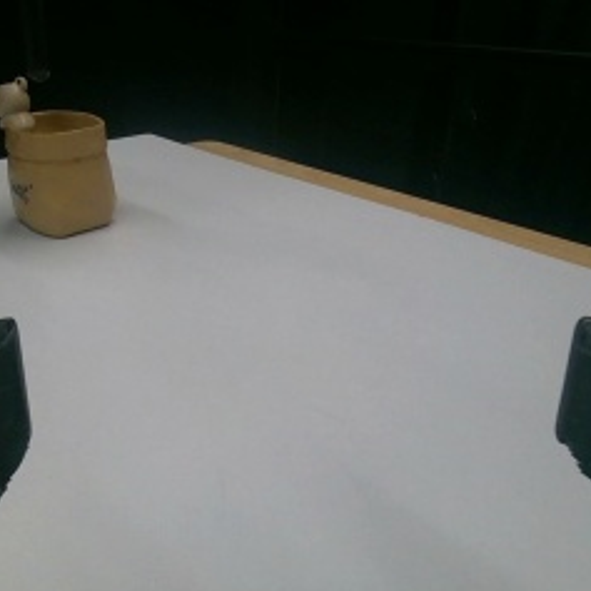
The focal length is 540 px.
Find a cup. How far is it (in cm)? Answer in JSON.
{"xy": [63, 195], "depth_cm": 38.8}
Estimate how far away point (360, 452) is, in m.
0.218
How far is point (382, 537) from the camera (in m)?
0.184
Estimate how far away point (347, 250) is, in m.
0.393
